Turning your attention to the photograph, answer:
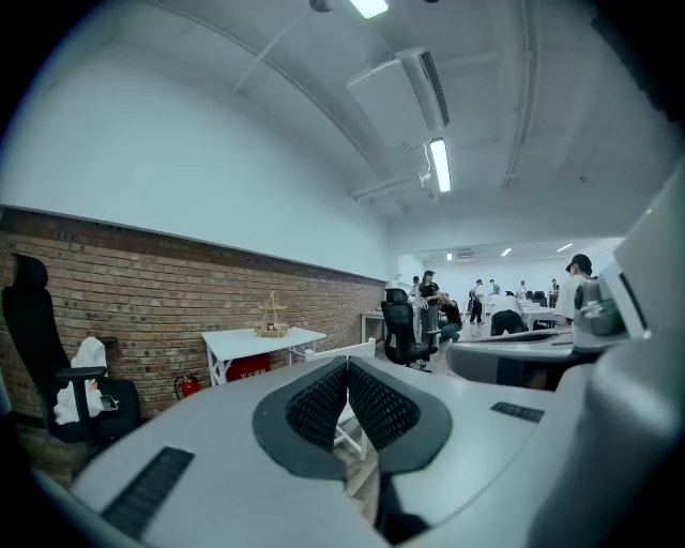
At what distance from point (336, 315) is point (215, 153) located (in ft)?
7.47

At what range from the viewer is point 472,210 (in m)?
2.70

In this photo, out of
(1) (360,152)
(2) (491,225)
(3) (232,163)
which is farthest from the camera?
(2) (491,225)

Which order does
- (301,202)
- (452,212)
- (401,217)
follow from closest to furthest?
(301,202), (452,212), (401,217)

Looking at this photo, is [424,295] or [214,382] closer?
[214,382]

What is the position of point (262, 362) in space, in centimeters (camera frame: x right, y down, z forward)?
(-68.6, 70.1, 117.7)

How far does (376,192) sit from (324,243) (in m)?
1.34

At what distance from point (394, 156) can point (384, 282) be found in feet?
8.54

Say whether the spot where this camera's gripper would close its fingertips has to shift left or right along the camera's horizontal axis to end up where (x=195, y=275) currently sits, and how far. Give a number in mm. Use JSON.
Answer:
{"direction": "left", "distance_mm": 1137}

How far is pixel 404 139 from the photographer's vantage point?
1.43 meters

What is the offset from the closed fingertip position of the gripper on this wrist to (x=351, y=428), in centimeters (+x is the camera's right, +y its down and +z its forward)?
(3.9, 111.5, 88.1)

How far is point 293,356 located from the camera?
5.272 feet

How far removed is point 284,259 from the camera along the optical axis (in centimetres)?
156.2

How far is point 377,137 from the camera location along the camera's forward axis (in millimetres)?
1848

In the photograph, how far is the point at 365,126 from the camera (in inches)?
66.24

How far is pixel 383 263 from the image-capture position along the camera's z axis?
11.612ft

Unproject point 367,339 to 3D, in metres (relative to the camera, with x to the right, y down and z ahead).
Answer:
(0.424, 1.190, 2.993)

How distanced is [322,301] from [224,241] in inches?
52.77

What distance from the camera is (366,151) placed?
2.05m

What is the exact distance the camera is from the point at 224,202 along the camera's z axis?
1038 mm

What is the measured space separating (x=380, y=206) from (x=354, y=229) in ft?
4.28

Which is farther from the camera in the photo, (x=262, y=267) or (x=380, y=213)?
(x=380, y=213)

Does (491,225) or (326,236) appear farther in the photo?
(491,225)

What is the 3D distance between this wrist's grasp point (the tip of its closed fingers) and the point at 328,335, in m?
2.16

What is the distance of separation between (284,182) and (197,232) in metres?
1.00

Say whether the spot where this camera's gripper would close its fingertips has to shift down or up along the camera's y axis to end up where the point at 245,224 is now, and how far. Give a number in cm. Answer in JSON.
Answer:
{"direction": "up", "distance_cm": 50.2}

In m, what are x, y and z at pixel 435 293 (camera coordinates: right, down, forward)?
(1.724, 0.307, 2.899)
